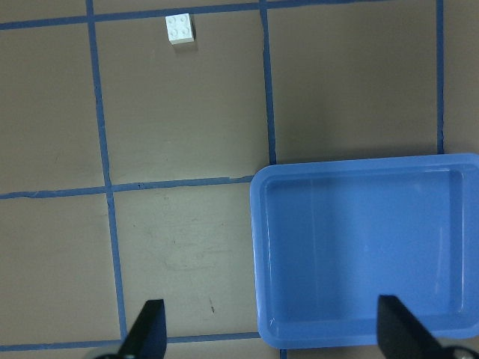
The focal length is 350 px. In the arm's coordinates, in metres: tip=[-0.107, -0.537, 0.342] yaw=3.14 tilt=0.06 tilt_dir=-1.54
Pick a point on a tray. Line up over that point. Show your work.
Tray: at (348, 232)
Where the gripper would land: (253, 210)
Gap right in the picture ≈ 0.139 m
Gap up in the picture ≈ -0.040 m
Picture right, in the arm's axes = (cos(yaw), sin(yaw)) = (cos(3.14), sin(3.14)) = (-1.000, 0.002)
Picture up, in the arm's axes = (-sin(yaw), cos(yaw)) = (-0.002, -1.000)
Move = gap right · picture right + gap up · picture up = 0.139 · (-1.000, 0.002) + (-0.040) · (-0.002, -1.000) = (-0.139, 0.040) m
Target = tip + move = (-0.107, -0.537) + (-0.139, 0.040) = (-0.246, -0.497) m
Length of the move = √((-0.139)² + 0.040²) = 0.145 m
Lined up already (within 0.02 m)? 0.145 ≥ 0.02, so no
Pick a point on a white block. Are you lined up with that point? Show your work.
White block: at (178, 24)
Where the gripper would land: (253, 210)
Gap right in the picture ≈ -0.093 m
Gap up in the picture ≈ 0.253 m
Picture right, in the arm's axes = (cos(yaw), sin(yaw)) = (cos(3.14), sin(3.14)) = (-1.000, 0.002)
Picture up, in the arm's axes = (-sin(yaw), cos(yaw)) = (-0.002, -1.000)
Move = gap right · picture right + gap up · picture up = -0.093 · (-1.000, 0.002) + 0.253 · (-0.002, -1.000) = (0.092, -0.253) m
Target = tip + move = (-0.107, -0.537) + (0.092, -0.253) = (-0.015, -0.790) m
Length of the move = √(0.092² + (-0.253)²) = 0.269 m
Lined up (within 0.02 m)? 0.269 ≥ 0.02, so no
